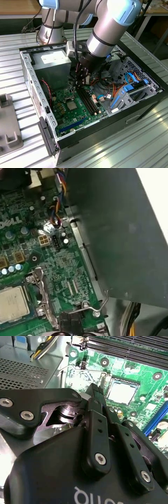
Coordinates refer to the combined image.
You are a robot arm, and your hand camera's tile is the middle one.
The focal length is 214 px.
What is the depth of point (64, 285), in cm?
22.8
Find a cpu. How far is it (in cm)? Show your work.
Pixel: (9, 304)
Edge pixels: (5, 288), (15, 320)
Apparent span = sqrt((15 - 5)^2 + (320 - 288)^2) = 34 px
Actual span: about 3.4 cm
Distance from the camera = focal length * actual span / apparent span = 214 * 3.4 / 34 = 21.4 cm
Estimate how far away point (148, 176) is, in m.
0.096
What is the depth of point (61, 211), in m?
0.239
